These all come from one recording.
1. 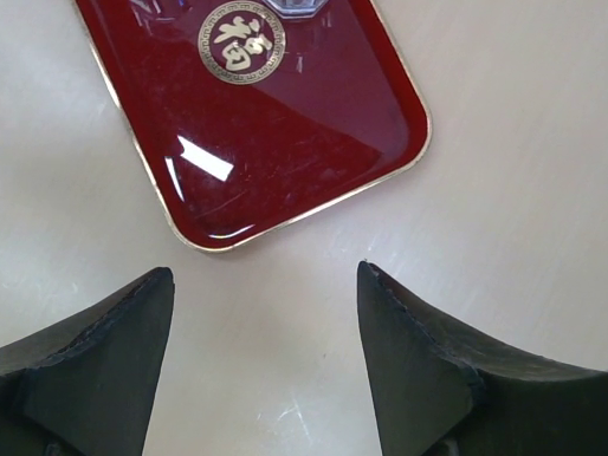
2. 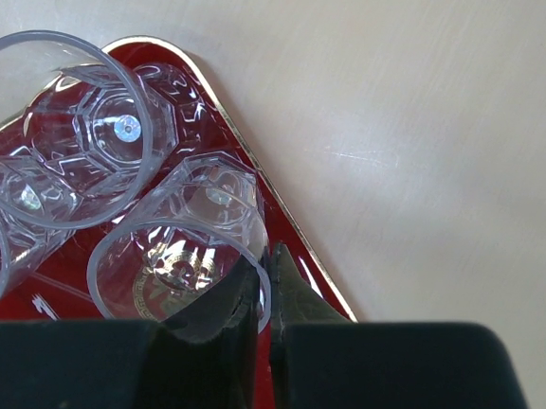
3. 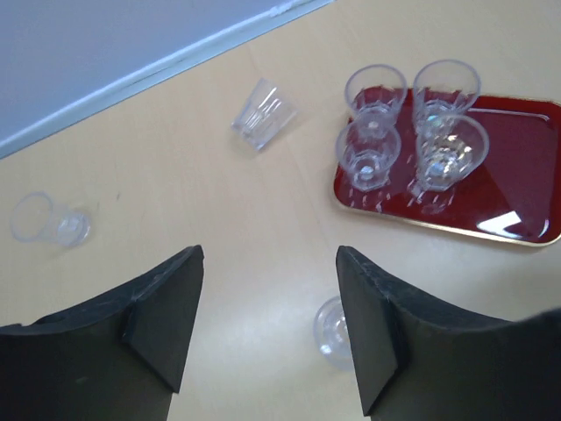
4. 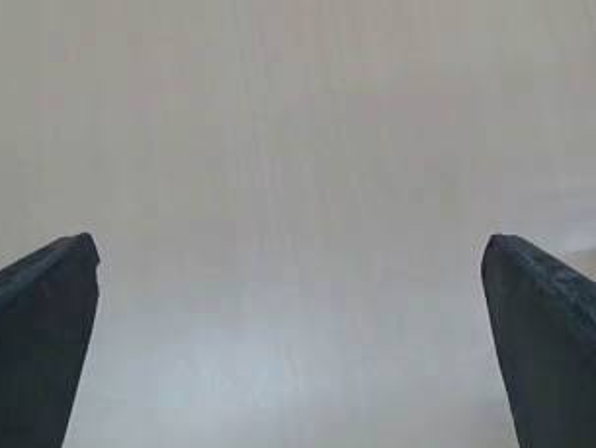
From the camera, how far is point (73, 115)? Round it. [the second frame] Roughly 0.18 m
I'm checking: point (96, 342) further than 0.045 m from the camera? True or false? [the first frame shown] True
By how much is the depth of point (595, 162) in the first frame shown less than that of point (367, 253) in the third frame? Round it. 0.09 m
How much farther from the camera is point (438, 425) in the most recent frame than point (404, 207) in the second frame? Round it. 0.14 m
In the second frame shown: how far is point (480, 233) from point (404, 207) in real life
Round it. Roughly 0.05 m
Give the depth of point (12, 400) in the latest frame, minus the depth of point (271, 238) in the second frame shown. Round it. -0.09 m
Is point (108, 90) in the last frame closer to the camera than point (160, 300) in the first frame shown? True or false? False
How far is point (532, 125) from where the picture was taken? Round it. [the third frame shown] Roughly 0.38 m
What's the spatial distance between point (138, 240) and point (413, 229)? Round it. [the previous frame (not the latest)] Roughly 0.35 m
